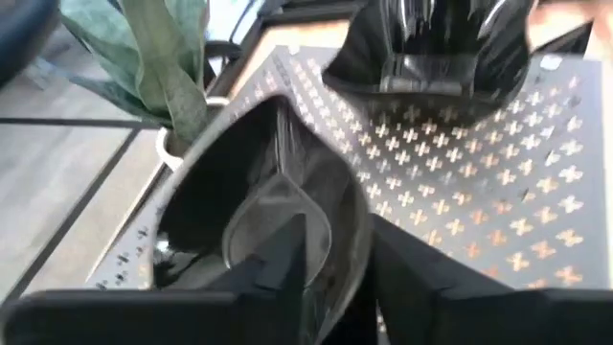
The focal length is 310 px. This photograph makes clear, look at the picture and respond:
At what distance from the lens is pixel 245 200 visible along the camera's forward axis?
0.13m

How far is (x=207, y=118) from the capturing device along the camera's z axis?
1.006ft

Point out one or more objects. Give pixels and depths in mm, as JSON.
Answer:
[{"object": "glossy black plate", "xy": [259, 207], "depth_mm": 124}, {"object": "perforated grey stand", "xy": [479, 220], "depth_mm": 134}]

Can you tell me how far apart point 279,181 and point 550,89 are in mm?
156

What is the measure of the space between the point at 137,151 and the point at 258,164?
186.7 centimetres

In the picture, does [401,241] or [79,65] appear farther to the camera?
[79,65]

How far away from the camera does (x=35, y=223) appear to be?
1.57 metres

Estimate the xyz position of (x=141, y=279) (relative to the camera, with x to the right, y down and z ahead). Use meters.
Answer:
(-0.084, 0.052, 0.155)

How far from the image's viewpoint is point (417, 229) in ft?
0.45

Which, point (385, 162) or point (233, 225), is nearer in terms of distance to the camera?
point (233, 225)

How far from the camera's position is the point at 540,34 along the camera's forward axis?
394 mm

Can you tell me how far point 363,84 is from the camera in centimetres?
17.7

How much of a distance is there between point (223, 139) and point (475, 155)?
0.396 feet

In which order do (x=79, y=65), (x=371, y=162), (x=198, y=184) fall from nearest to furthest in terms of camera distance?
1. (x=198, y=184)
2. (x=371, y=162)
3. (x=79, y=65)

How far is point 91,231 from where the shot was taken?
1.45 meters

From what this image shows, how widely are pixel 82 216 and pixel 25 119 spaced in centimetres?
137.2

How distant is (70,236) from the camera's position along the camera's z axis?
57.66 inches

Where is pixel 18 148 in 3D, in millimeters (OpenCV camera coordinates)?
(-1928, -182, 2043)
